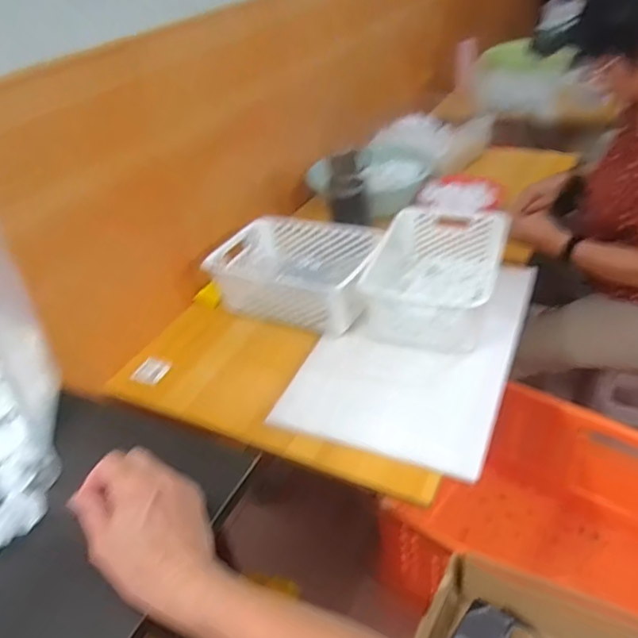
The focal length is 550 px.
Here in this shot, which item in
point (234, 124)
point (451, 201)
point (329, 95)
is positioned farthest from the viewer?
point (329, 95)

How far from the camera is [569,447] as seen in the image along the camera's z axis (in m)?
1.14

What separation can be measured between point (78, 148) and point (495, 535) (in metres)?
1.09

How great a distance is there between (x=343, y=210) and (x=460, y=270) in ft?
0.93

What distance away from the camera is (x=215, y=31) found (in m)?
0.98

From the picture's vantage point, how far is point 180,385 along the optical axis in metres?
0.93

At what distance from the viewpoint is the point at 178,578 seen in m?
0.36

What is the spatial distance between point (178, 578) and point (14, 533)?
16.9 cm

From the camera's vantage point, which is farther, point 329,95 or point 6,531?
point 329,95

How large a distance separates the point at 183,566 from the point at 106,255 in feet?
2.21

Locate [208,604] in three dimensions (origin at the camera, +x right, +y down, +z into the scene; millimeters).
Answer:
(-69, 177, 342)

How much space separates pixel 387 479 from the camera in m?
0.75

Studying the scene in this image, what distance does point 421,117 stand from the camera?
1579mm

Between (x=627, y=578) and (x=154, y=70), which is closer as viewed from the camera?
(x=154, y=70)

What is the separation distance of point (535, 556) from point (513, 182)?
997mm

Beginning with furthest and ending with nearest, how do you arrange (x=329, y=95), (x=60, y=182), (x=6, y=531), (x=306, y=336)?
1. (x=329, y=95)
2. (x=306, y=336)
3. (x=60, y=182)
4. (x=6, y=531)

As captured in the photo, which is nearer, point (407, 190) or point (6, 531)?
point (6, 531)

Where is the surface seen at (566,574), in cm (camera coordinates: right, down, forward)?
(51.2, 52.8, 113.6)

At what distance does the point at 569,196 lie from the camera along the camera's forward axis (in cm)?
118.7

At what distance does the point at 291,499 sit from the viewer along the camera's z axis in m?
1.01

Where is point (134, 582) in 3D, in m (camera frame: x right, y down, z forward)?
(-0.123, 0.176, 0.367)

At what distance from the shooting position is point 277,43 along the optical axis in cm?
117.6

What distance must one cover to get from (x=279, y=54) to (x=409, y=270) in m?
0.56
